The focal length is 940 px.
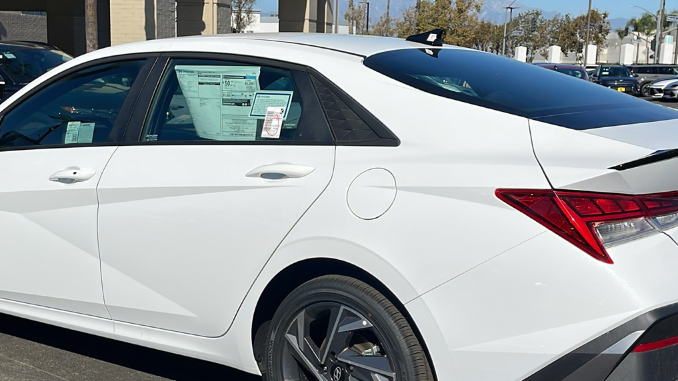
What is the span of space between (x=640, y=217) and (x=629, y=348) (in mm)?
422

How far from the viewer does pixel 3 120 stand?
4727 mm

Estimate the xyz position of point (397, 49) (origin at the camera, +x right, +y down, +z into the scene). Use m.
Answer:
(0.25, -0.61, 4.10)

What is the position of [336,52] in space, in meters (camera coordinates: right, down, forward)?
(-0.01, -0.56, 3.86)

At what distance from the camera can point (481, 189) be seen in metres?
3.12

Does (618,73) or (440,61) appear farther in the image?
(618,73)

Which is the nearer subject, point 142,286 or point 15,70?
point 142,286

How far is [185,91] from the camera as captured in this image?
13.5 ft

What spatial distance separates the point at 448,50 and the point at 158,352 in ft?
7.13

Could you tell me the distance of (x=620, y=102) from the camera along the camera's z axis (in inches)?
156

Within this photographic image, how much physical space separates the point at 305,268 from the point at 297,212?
22cm

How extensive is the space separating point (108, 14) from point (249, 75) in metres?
37.5

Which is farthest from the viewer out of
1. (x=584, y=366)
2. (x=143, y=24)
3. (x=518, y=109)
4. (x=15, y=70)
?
(x=143, y=24)

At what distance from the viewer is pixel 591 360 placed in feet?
9.64

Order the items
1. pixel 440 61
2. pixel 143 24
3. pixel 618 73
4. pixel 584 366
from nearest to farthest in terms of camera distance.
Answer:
pixel 584 366, pixel 440 61, pixel 143 24, pixel 618 73

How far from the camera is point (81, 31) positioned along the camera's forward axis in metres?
42.6

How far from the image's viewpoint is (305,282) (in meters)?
3.56

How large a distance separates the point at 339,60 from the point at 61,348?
236 centimetres

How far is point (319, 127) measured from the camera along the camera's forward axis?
361cm

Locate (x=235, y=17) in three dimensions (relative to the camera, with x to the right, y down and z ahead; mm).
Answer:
(-7898, -13099, 71889)

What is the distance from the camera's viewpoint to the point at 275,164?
3.62 metres

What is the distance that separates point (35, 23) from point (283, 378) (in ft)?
205

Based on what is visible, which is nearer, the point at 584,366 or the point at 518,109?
the point at 584,366
